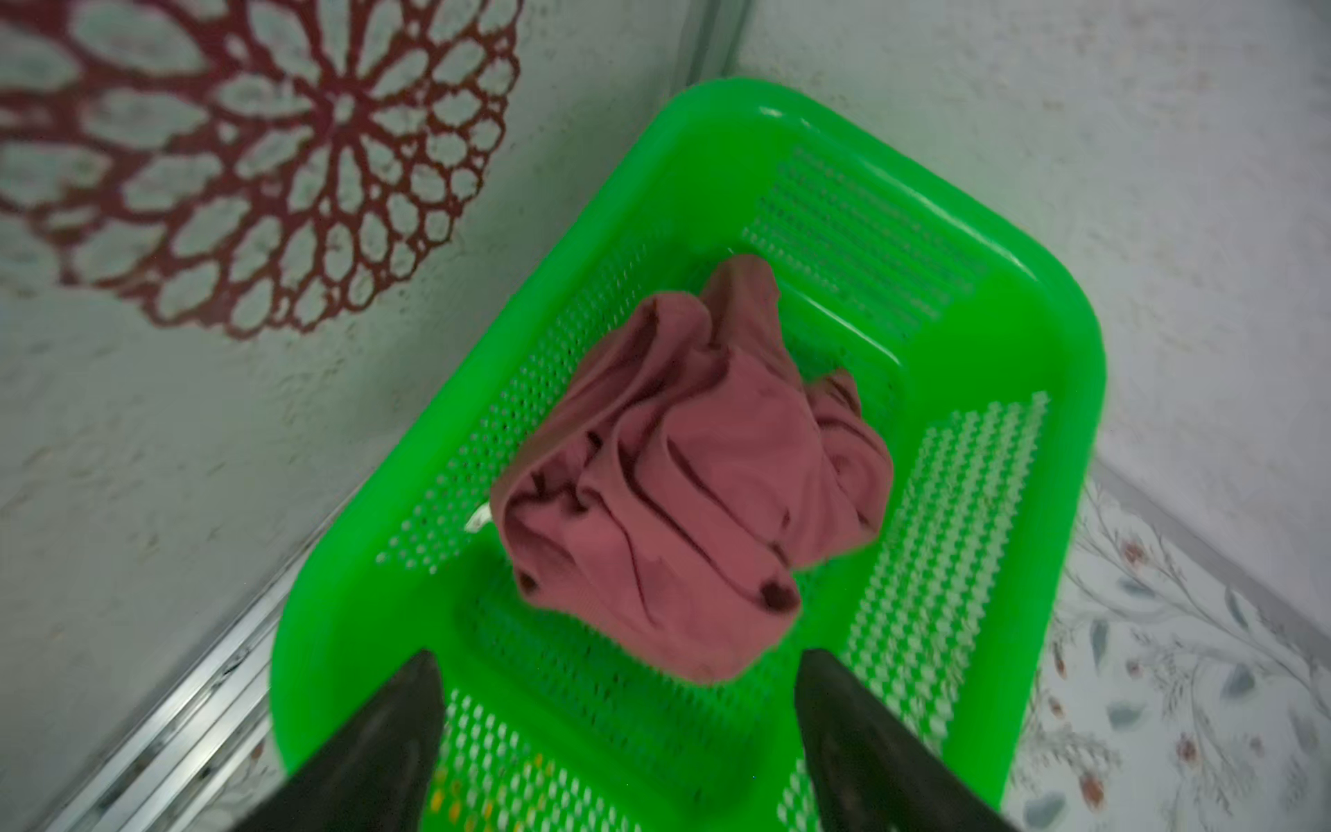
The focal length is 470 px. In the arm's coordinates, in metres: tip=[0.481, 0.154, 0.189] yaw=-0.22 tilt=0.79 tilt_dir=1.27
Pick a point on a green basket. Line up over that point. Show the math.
Green basket: pixel (1066, 345)
Spot straight below the gripper: (600, 619)
Gap right in the image ≈ 0.239 m
Gap up in the image ≈ 0.125 m
Image right, in the arm's axes = (cos(yaw), sin(yaw)) = (cos(-0.22), sin(-0.22)) = (0.976, -0.218)
Image up, in the arm's axes = (-sin(yaw), cos(yaw)) = (0.218, 0.976)
Move = gap right · image right + gap up · image up = 0.239 · (0.976, -0.218) + 0.125 · (0.218, 0.976) = (0.261, 0.070) m
Goal = tip + move = (0.481, 0.154) + (0.261, 0.070) = (0.742, 0.224) m
Length of the move = √(0.261² + 0.070²) = 0.270 m
Lined up already (within 0.02 m)? 0.270 ≥ 0.02, so no
